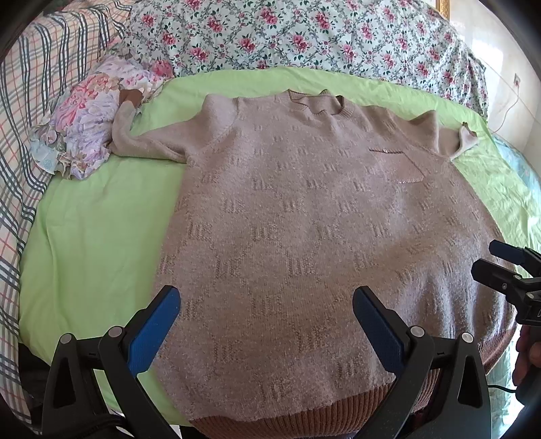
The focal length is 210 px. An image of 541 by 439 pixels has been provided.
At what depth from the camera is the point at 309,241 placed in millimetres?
197

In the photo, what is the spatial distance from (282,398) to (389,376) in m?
0.092

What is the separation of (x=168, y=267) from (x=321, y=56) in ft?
2.064

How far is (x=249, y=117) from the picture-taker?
1.150 feet

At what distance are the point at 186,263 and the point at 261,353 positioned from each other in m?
0.103

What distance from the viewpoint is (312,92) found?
1.399ft

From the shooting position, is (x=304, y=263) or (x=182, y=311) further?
(x=304, y=263)

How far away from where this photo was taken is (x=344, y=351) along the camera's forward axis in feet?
0.435

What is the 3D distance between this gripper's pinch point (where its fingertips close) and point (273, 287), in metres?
0.043

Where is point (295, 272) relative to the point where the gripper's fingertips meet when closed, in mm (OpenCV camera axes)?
(25, 6, 48)

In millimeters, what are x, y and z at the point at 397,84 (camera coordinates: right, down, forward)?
(413, -447, 443)

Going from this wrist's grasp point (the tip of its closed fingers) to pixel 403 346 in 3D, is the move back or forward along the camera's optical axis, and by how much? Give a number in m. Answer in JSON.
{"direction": "back", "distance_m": 0.075}

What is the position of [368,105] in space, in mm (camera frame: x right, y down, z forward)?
(261, -311, 420)

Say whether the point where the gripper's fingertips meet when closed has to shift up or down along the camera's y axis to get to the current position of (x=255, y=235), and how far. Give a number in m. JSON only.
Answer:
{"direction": "up", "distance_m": 0.026}

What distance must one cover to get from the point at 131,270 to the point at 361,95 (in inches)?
24.36

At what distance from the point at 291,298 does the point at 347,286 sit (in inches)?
2.02

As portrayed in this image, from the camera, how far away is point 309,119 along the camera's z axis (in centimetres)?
35.3

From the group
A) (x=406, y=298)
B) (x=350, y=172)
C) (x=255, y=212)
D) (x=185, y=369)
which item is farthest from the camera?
(x=350, y=172)

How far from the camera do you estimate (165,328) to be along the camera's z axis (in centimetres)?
8.4

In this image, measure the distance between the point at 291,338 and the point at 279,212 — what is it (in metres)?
0.124

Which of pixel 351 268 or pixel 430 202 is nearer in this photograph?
pixel 351 268

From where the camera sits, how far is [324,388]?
11.8 cm

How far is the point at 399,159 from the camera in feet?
0.985

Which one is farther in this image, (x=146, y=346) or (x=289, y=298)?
(x=289, y=298)

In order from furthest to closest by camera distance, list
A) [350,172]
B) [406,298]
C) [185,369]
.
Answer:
[350,172] → [406,298] → [185,369]

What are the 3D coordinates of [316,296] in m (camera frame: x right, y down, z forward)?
(0.042, 0.058, 0.163)

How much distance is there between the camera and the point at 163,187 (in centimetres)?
27.3
